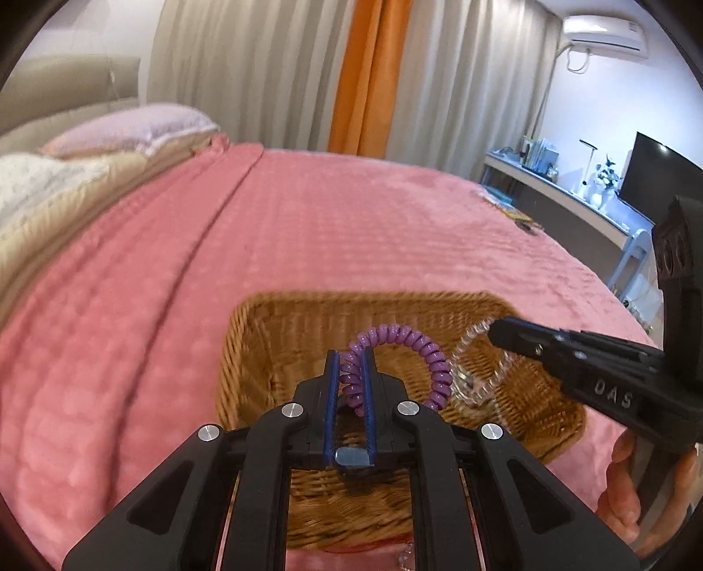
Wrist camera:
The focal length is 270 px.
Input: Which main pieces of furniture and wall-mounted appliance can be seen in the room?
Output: Bed, desk, air conditioner
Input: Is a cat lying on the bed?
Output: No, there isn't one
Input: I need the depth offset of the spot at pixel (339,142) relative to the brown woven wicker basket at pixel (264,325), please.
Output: 1.450 metres
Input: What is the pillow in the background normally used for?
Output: Resting the head while sleeping
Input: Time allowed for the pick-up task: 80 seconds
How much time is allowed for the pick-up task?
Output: The pick-up task is allowed 80 seconds.
